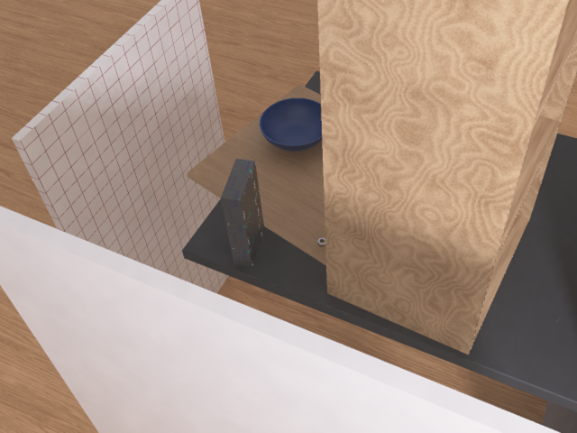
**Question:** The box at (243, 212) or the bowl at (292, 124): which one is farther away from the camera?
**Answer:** The bowl.

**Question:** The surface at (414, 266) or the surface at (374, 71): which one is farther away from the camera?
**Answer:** The surface at (414, 266).

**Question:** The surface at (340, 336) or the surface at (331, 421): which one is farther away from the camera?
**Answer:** The surface at (340, 336).

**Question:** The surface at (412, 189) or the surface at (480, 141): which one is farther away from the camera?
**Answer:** The surface at (412, 189).

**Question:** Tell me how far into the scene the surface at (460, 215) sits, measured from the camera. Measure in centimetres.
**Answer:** About 91.3 cm.

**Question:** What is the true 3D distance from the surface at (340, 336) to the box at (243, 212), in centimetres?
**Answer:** About 115.8 cm.

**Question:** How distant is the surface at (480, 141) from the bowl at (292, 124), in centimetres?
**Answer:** About 77.7 cm.

